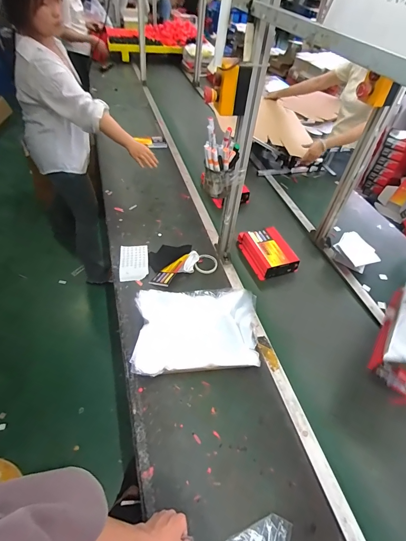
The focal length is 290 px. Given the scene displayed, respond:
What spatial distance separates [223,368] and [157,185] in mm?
1077

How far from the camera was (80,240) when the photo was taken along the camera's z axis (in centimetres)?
189.9

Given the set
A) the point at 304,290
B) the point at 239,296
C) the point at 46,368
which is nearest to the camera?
the point at 239,296

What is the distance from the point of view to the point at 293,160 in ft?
5.398

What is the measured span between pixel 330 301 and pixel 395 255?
504 millimetres

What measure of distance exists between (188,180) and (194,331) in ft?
3.016

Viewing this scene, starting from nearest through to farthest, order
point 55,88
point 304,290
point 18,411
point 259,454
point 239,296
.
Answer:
point 259,454 → point 239,296 → point 304,290 → point 55,88 → point 18,411

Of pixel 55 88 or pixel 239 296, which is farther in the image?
pixel 55 88

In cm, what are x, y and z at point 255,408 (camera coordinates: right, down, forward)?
(14.1, 36.4, 78.8)

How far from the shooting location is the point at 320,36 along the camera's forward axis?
43.8cm

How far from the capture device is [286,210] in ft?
4.727

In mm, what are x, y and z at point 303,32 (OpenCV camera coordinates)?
(165, -387, 470)

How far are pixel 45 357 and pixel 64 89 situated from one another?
1.466 metres

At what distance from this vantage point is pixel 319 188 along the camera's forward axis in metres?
1.640

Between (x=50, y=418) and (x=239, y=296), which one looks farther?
(x=50, y=418)

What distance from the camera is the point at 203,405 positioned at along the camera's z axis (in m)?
0.794

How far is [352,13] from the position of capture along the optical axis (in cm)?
39.0

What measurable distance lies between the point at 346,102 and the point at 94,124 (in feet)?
4.540

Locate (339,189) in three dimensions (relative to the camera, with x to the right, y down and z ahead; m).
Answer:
(0.516, -0.308, 1.102)

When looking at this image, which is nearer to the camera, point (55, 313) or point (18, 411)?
point (18, 411)

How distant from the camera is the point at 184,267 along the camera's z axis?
3.578 ft

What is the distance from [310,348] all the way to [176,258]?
585 mm

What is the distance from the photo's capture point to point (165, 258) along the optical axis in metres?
1.160
